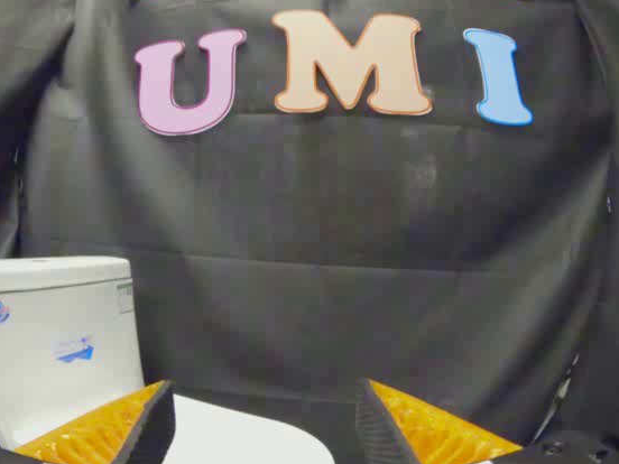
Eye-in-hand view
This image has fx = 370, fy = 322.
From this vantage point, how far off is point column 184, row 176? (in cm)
~80.0 cm
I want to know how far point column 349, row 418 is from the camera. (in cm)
~79.8 cm
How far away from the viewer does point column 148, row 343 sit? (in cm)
~78.0 cm
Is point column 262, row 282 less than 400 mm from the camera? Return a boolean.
False
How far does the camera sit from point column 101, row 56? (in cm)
~78.0 cm
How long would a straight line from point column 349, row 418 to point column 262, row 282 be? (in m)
~0.450 m
